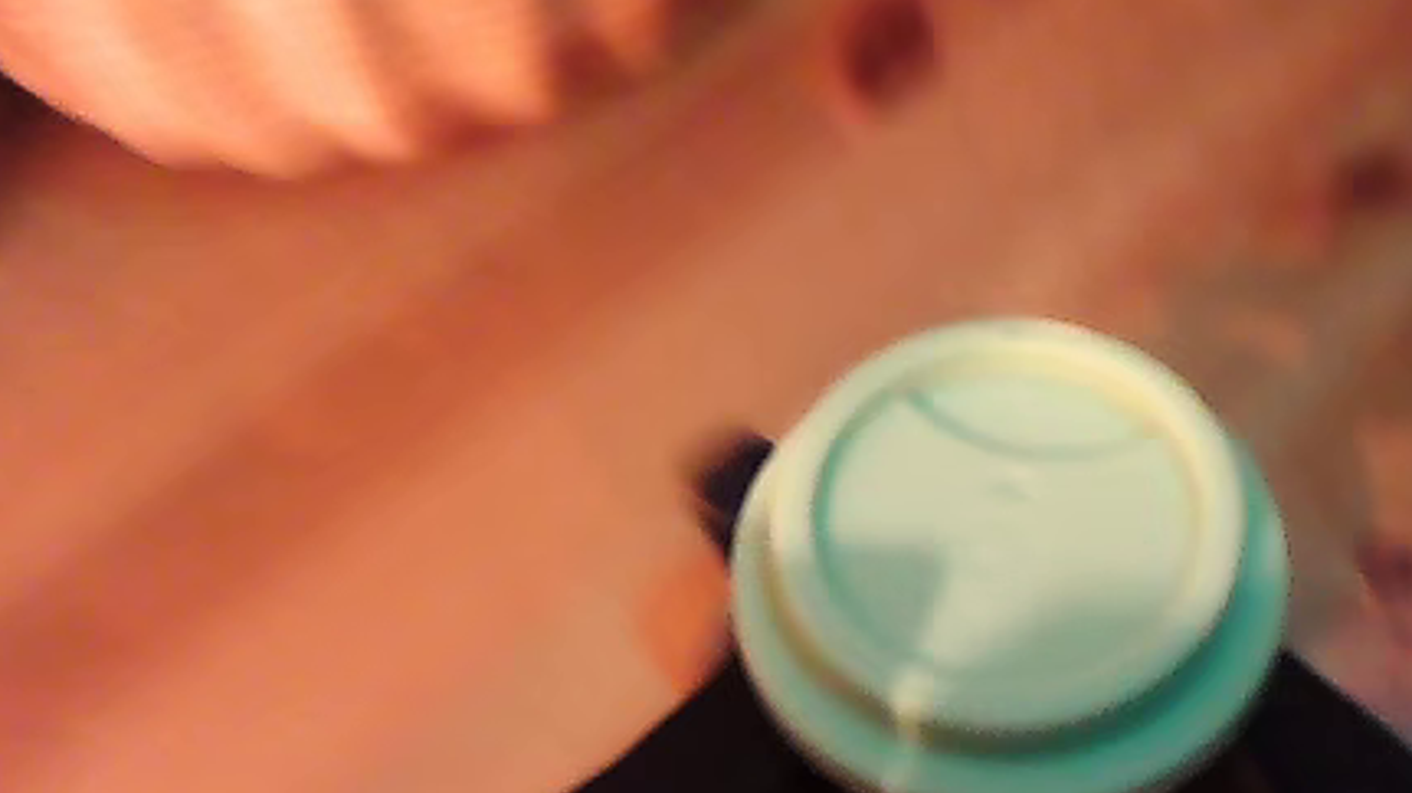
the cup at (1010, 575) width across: 3 cm
